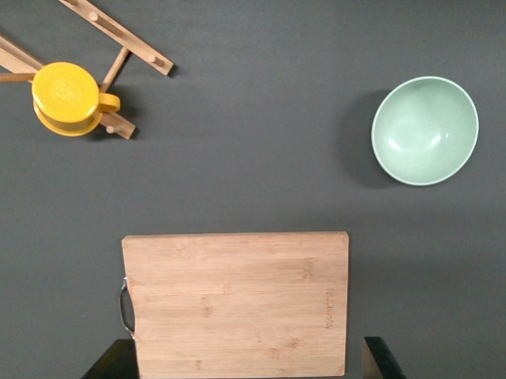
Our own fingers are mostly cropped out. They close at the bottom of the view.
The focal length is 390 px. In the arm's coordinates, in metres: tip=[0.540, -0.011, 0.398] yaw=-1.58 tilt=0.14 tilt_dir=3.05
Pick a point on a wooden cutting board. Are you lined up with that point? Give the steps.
Wooden cutting board: at (231, 306)
Where the gripper would land: (271, 197)
Gap right in the picture ≈ -0.064 m
Gap up in the picture ≈ -0.165 m
Picture right, in the arm's axes = (cos(yaw), sin(yaw)) = (cos(-1.58), sin(-1.58)) = (-0.009, -1.000)
Picture up, in the arm's axes = (-sin(yaw), cos(yaw)) = (1.000, -0.009)
Move = gap right × picture right + gap up × picture up = -0.064 × (-0.009, -1.000) + (-0.165) × (1.000, -0.009) = (-0.164, 0.065) m
Target = tip + move = (0.540, -0.011) + (-0.164, 0.065) = (0.376, 0.054) m
Distance to move = √((-0.164)² + 0.065²) = 0.176 m
Lined up (within 0.02 m)? 0.176 ≥ 0.02, so no
